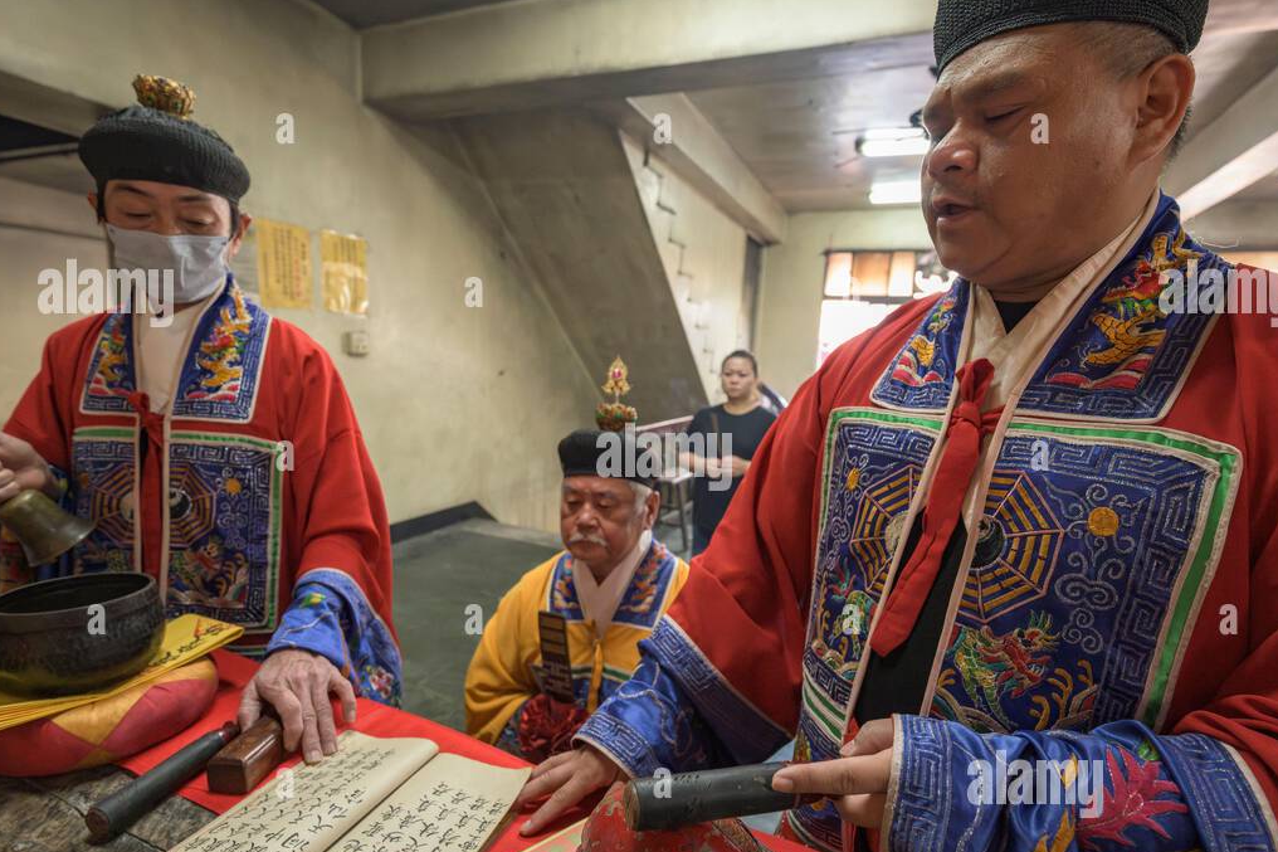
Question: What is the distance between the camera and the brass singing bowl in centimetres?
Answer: Roughly 80.1 cm.

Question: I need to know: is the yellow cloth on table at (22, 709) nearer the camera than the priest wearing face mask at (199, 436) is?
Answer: Yes.

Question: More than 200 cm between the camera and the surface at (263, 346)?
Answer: No.

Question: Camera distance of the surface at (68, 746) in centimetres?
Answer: Roughly 79.6 cm.

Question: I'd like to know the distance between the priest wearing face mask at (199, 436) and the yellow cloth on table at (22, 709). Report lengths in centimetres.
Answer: Roughly 42.6 cm.

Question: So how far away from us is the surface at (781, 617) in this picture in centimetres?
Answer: Roughly 85.7 cm.

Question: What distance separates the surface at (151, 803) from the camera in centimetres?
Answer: Roughly 75.9 cm.

